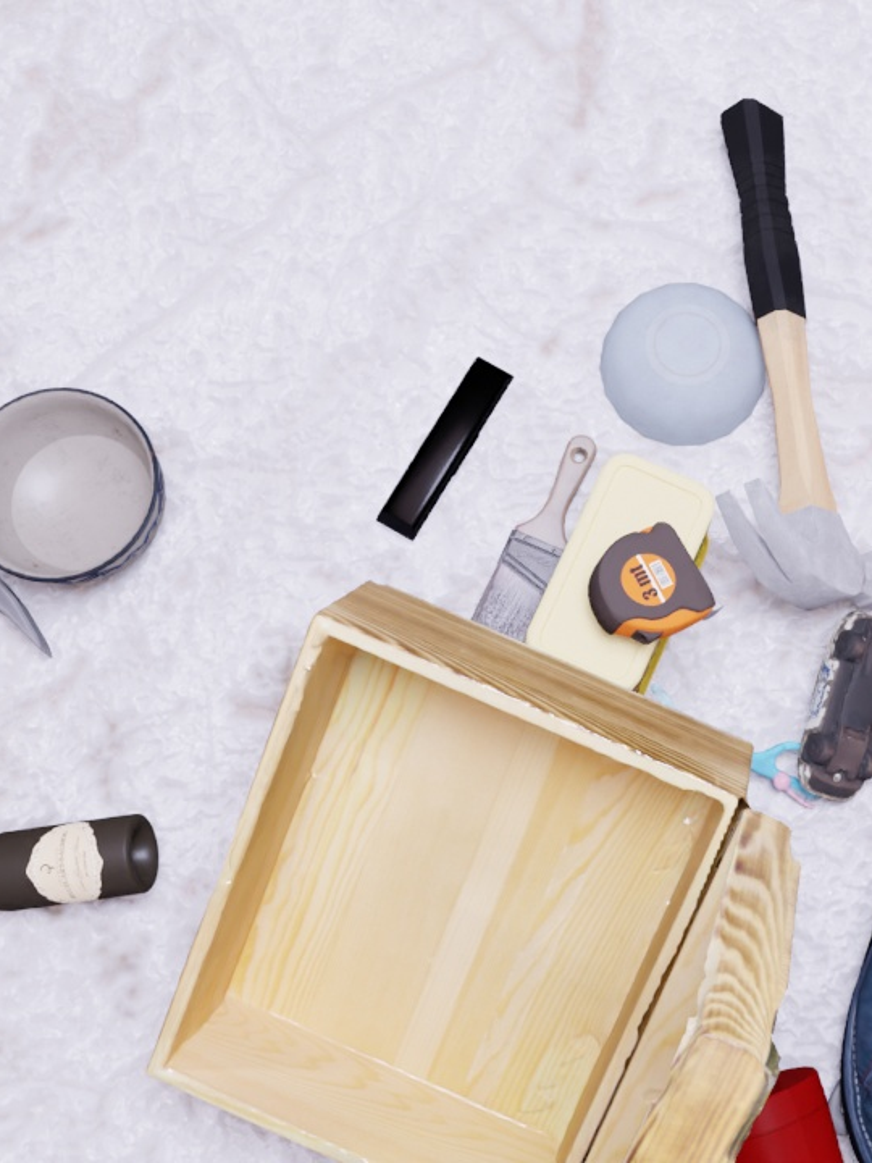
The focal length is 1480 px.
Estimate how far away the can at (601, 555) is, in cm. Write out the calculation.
Opposite edges: (686, 477), (596, 677)
Physical span ≈ 12.7 cm
Apparent span = √((686 − 596)² + (677 − 477)²) = 219 px
Depth = focal length × physical span / apparent span = 1480 × 12.7 / 219 = 85.8 cm
